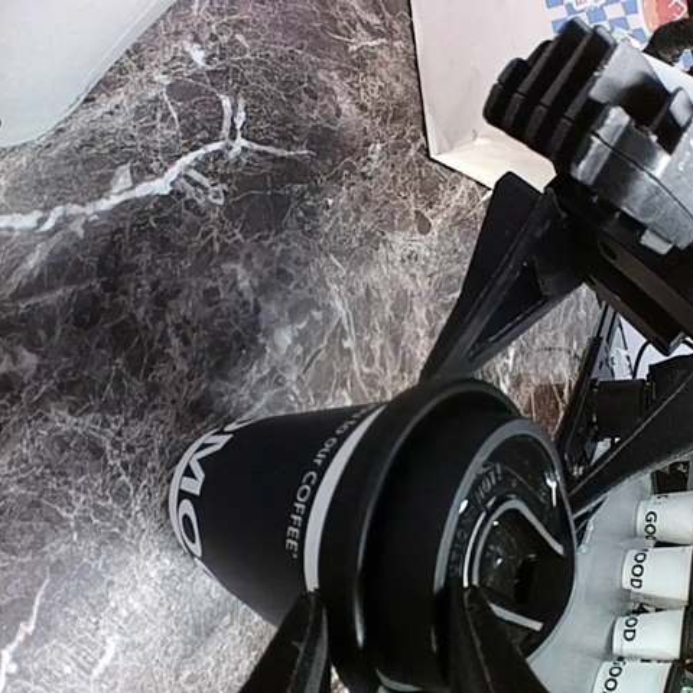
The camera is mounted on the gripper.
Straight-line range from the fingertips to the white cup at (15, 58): 149 mm.
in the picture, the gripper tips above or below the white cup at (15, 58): Below.
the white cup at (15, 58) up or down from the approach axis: Up.
